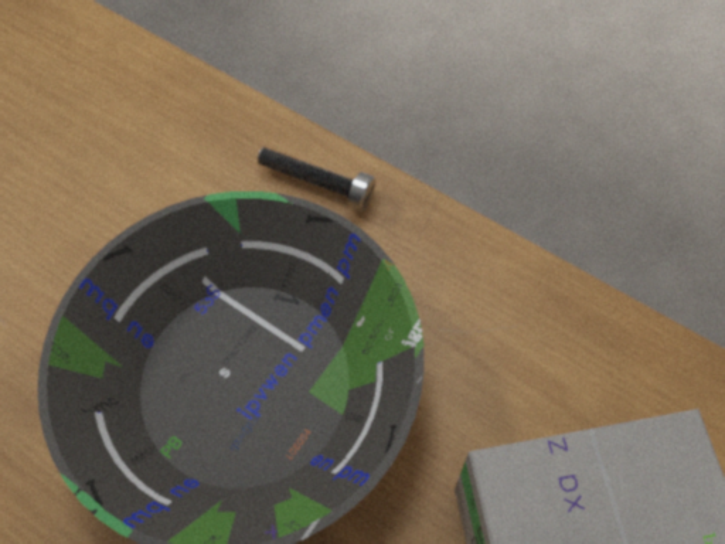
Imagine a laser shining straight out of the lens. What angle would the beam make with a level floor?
64°
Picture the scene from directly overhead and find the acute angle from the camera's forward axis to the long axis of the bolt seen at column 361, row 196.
63°
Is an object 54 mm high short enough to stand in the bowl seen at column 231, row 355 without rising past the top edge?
Nope
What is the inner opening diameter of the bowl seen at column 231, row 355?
119 mm
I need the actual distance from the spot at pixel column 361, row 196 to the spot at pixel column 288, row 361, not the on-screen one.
71 mm
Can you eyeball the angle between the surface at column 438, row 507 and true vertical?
90°
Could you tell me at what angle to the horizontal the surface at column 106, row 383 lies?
50°
